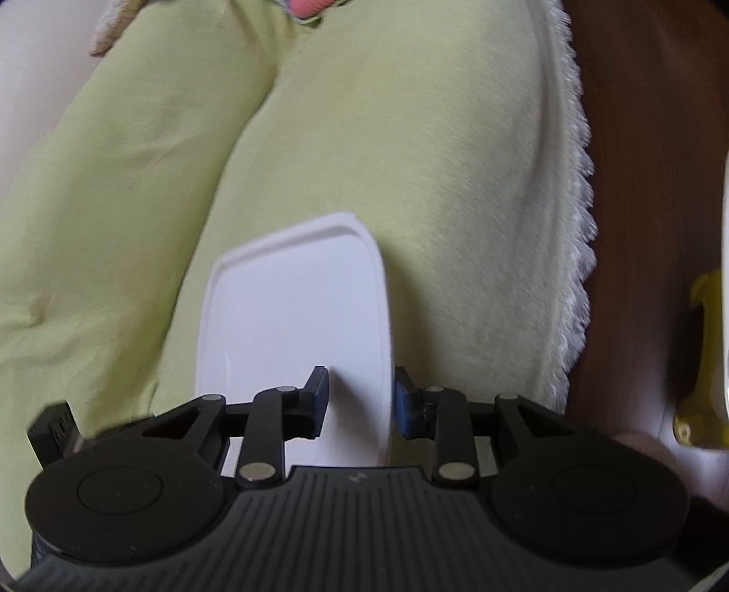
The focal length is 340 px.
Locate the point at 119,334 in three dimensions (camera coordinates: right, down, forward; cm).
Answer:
(-46.6, 7.7, 55.0)

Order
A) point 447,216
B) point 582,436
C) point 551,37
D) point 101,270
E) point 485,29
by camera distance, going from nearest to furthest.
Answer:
point 582,436
point 447,216
point 485,29
point 551,37
point 101,270

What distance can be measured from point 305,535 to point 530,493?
41 millimetres

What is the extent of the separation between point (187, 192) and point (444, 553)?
0.713 metres

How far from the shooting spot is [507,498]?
49mm

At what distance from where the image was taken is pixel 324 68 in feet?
1.233

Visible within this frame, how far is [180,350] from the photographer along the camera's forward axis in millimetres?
491

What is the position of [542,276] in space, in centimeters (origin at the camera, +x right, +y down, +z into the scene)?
(17.7, -1.7, 29.0)

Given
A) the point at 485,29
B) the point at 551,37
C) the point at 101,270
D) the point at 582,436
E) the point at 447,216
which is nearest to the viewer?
the point at 582,436

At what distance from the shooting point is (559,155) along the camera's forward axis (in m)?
0.324

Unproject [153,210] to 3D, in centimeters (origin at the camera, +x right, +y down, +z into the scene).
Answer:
(-39.8, -16.5, 57.1)

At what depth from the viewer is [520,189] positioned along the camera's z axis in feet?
0.790

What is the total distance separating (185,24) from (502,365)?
3.053 feet

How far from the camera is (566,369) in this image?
1.025 ft

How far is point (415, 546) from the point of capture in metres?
0.042

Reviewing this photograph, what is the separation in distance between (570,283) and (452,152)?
21.8cm

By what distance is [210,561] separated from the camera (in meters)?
0.036

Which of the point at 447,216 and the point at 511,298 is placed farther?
the point at 511,298

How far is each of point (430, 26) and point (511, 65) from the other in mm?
85

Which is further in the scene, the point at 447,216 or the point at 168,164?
the point at 168,164

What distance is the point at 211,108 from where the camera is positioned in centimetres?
61.6

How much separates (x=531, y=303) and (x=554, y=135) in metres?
0.210

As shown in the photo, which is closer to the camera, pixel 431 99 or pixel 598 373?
pixel 431 99
